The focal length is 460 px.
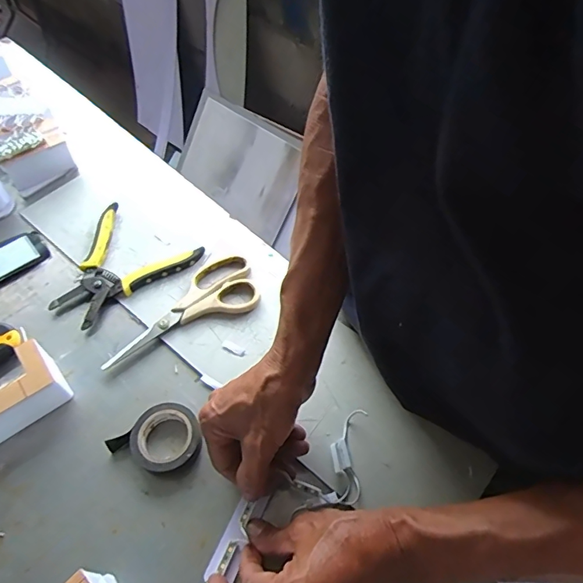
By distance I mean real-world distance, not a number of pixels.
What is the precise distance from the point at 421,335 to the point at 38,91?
66.4cm

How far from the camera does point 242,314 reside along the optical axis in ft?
1.661

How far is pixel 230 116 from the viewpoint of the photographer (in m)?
1.465

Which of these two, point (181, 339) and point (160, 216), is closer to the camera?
point (181, 339)

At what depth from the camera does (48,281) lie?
535 millimetres

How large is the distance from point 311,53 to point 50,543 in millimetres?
1253

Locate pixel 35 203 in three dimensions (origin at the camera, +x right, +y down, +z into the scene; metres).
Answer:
(-0.336, -0.116, 0.610)

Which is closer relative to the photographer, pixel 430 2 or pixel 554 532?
pixel 430 2

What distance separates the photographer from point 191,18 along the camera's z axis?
1475 millimetres

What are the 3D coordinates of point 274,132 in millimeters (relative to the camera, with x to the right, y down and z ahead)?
(-51, -472, 1382)

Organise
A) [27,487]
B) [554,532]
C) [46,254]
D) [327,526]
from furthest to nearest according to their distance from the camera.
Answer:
[46,254] → [27,487] → [327,526] → [554,532]

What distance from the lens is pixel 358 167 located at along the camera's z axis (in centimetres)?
30.6

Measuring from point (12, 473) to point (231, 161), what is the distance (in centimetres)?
119.9

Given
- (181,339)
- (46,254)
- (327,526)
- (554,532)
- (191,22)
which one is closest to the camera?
(554,532)

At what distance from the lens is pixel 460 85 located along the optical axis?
0.692 ft

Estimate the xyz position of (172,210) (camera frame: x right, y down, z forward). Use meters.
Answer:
(-0.154, -0.105, 0.600)

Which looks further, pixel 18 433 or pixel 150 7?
pixel 150 7

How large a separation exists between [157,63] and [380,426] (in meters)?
1.567

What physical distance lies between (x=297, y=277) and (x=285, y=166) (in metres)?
1.081

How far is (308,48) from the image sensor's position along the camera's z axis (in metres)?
1.260

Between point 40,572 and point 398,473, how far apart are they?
12.01 inches

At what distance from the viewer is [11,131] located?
0.609 metres

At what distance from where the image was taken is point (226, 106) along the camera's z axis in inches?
57.90
